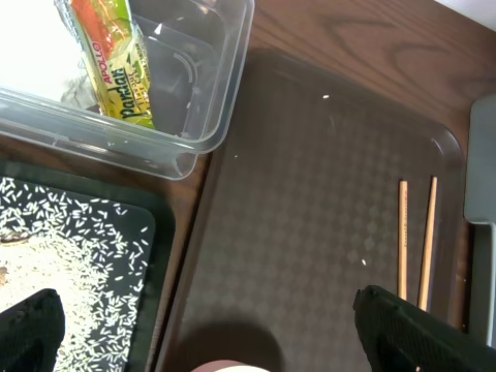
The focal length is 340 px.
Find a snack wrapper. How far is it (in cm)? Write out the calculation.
Location: (99, 24)
Endpoints: (88, 70), (144, 47)
Size in pixels = sqrt((144 - 88)^2 + (70 - 47)^2) = 61 px
True size ≈ 4.9 cm
Depth = focal length * true size / size in pixels = 340 * 4.9 / 61 = 27.3 cm
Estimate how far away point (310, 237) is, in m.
0.34
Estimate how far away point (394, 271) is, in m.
0.36
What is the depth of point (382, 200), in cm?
37.0
